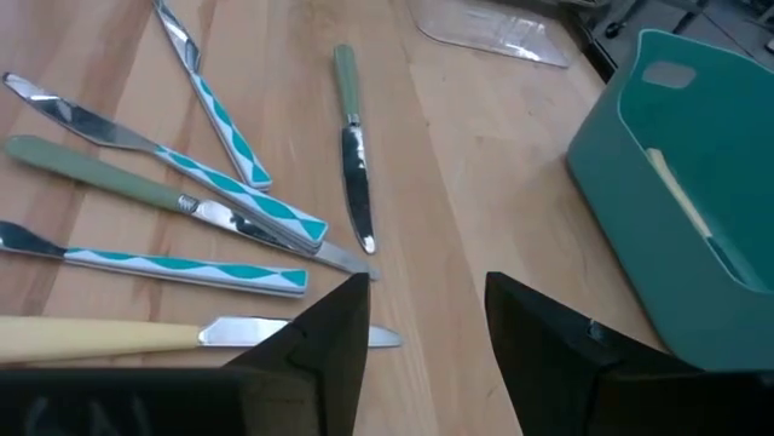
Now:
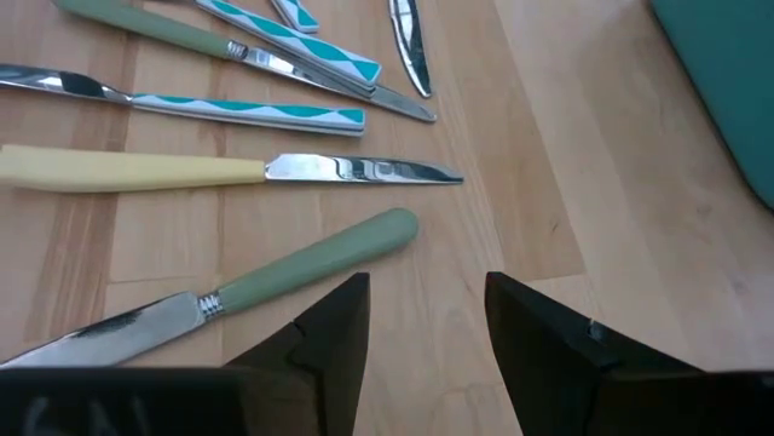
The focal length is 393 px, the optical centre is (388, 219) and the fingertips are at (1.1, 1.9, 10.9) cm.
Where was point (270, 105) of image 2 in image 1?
[212, 265]
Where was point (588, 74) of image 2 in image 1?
[520, 230]
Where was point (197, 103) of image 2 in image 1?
[136, 260]
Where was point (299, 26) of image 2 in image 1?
[252, 182]
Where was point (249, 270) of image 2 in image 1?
out of view
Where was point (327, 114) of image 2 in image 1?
[269, 276]
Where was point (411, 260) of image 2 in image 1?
out of view
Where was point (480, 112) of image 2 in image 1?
[421, 269]
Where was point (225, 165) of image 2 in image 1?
[156, 331]
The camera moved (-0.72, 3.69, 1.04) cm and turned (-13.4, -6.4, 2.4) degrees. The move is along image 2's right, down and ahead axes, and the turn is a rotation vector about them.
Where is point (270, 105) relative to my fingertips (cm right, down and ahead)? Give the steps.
In image 1: (212, 265)
Lens distortion: small
Corrected for the turn = (212, 265) rotated by (13.4, 6.4, -2.4) degrees = (263, 179)
Parallax in y = 179 - 105 = 74 px
Pixels from centre = 179 - 219 = -40 px
Depth = (focal length × move down - pixels from centre × move ahead) / parallax = (393 × 3.69 - (-40) × 1.04) / 74 = (1450.17 - (-41.6)) / 74 = 1491.77 / 74 = 20.2 cm
Right of the camera = (x - centre x) × depth / focal length = (270 - 388) × 20.2 / 393 = -6.1 cm
Down from the camera = (y - centre y) × depth / focal length = (105 - 219) × 20.2 / 393 = -5.9 cm
Offset = (right, down, depth) - fingertips = (-6.1, -5.9, 20.2) - (1.1, 1.9, 10.9) = (-7.2, -7.8, 9.3) cm
Would closing now pinch that exact spot? no
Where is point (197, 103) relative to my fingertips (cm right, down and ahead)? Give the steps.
In image 1: (136, 260)
Lens distortion: small
Corrected for the turn = (136, 260) rotated by (13.4, 6.4, -2.4) degrees = (194, 177)
Parallax in y = 177 - 103 = 74 px
Pixels from centre = 177 - 219 = -42 px
Depth = (focal length × move down - pixels from centre × move ahead) / parallax = (393 × 3.69 - (-42) × 1.04) / 74 = (1450.17 - (-43.68)) / 74 = 1493.85 / 74 = 20.2 cm
Right of the camera = (x - centre x) × depth / focal length = (197 - 388) × 20.2 / 393 = -9.8 cm
Down from the camera = (y - centre y) × depth / focal length = (103 - 219) × 20.2 / 393 = -6.0 cm
Offset = (right, down, depth) - fingertips = (-9.8, -6.0, 20.2) - (1.1, 1.9, 10.9) = (-10.9, -7.9, 9.3) cm
Would closing now pinch that exact spot? no
